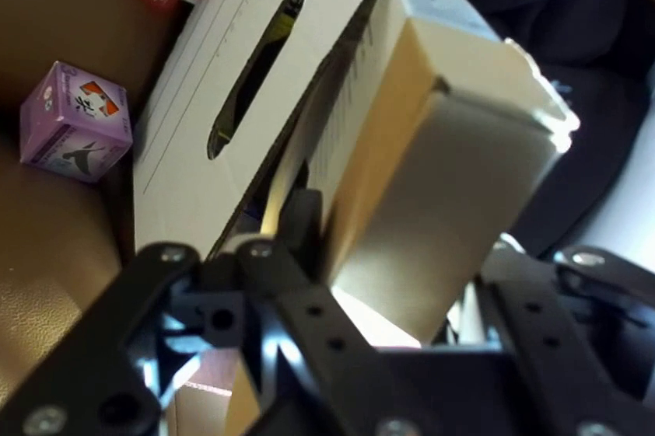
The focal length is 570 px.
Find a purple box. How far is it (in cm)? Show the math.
Pixel: (78, 127)
Endpoints: (60, 174), (93, 75)
Span in pixels = sqrt((93 - 60)^2 + (174 - 75)^2) = 104 px
Physical span: about 8.2 cm
Distance from the camera = focal length * physical span / span in pixels = 570 * 8.2 / 104 = 44.9 cm
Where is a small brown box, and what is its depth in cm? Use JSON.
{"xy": [428, 197], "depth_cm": 11.3}
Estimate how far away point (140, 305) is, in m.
0.104
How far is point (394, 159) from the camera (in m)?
0.111
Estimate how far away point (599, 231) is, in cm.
36.4
